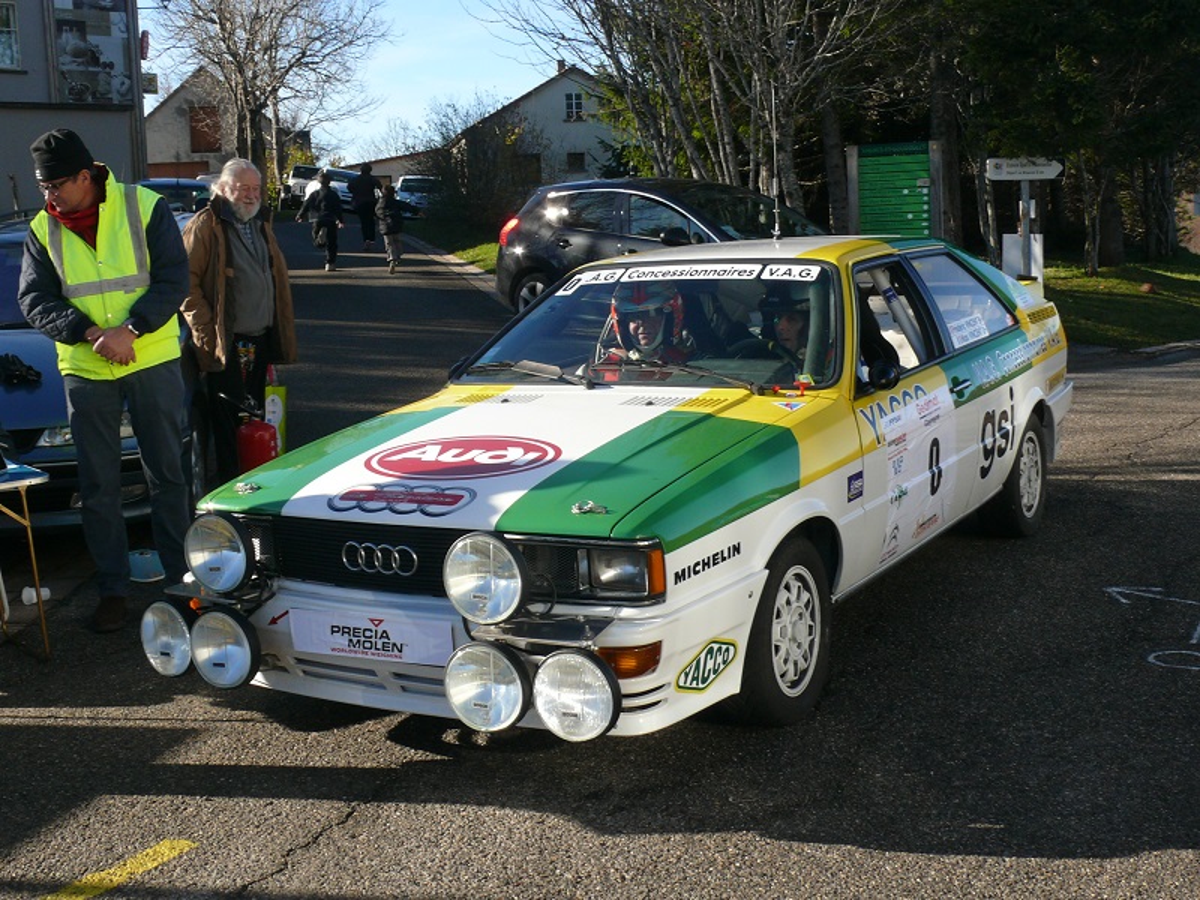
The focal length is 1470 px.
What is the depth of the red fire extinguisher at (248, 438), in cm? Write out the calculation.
Opposite edges: (222, 392), (244, 473)
Physical size ≈ 39.6 cm
Size in pixels = sqrt((244 - 222)^2 + (473 - 392)^2) = 84 px
Distance = focal length * physical size / size in pixels = 1470 * 39.6 / 84 = 693.0 cm
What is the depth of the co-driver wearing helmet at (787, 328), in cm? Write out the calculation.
Opposite edges: (791, 286), (791, 371)
Physical size ≈ 31.8 cm
Size in pixels = 371 - 286 = 85 px
Distance = focal length * physical size / size in pixels = 1470 * 31.8 / 85 = 550.0 cm
